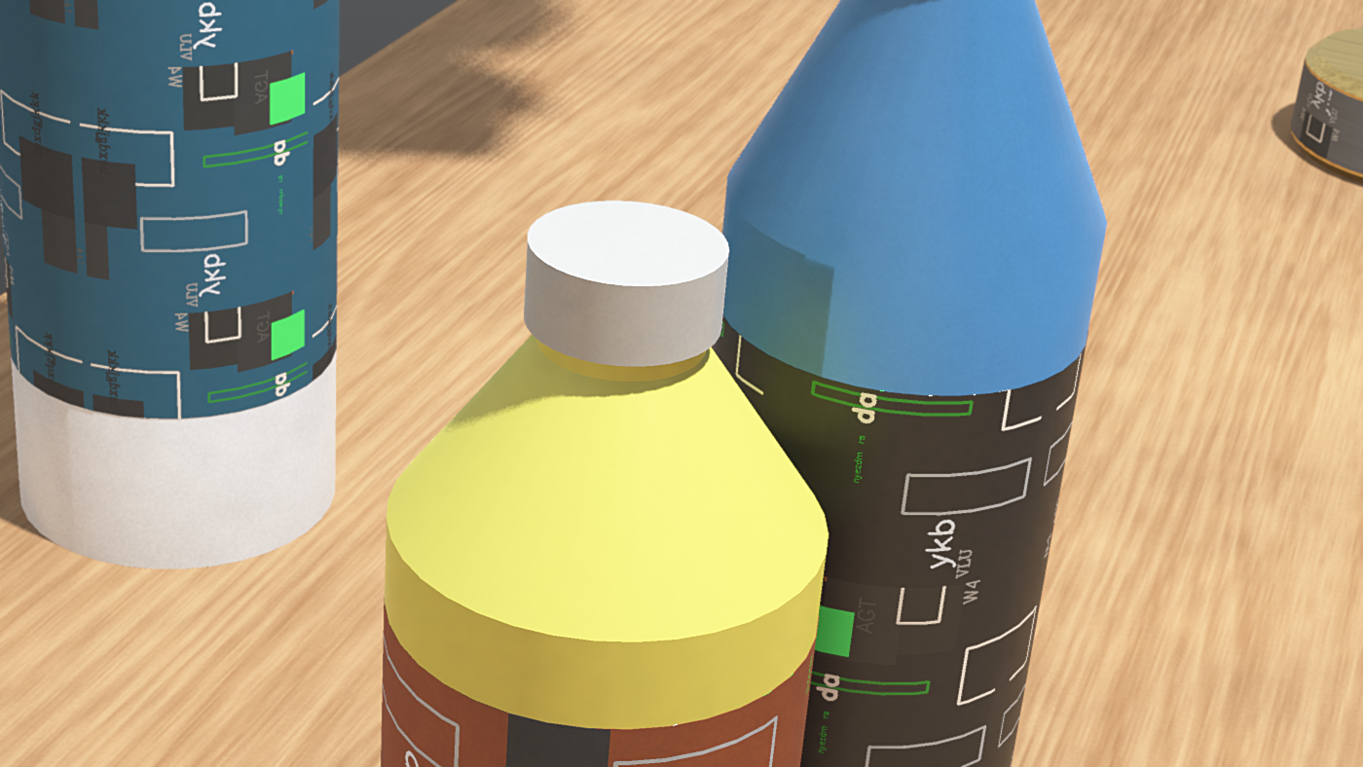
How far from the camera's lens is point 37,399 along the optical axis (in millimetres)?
533

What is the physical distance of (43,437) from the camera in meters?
0.537

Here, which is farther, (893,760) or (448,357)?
(448,357)

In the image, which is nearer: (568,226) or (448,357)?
(568,226)

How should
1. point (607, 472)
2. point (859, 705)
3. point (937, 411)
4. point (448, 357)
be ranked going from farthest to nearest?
point (448, 357)
point (859, 705)
point (937, 411)
point (607, 472)

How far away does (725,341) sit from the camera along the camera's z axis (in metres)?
0.401

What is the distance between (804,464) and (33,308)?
21.2 cm

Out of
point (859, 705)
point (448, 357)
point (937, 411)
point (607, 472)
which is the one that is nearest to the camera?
point (607, 472)

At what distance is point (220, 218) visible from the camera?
0.505 meters

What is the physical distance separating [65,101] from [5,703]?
0.418 ft

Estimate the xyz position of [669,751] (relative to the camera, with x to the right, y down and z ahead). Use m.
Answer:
(-0.002, 0.055, 0.349)

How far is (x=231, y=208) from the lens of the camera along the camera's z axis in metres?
0.505

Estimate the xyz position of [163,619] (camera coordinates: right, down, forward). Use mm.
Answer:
(-116, 53, 524)

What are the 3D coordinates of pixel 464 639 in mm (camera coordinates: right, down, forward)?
(-32, 38, 346)

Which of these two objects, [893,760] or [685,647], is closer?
[685,647]

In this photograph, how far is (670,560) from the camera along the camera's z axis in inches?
13.43

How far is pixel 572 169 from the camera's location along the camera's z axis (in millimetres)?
770

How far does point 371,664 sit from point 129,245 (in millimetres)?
105

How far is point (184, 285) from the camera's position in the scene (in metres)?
0.509

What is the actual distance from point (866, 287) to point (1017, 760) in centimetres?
16.6

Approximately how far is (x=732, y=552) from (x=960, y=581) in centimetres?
6.9

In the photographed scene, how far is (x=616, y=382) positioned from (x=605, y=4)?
0.595 metres

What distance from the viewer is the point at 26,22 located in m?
0.487
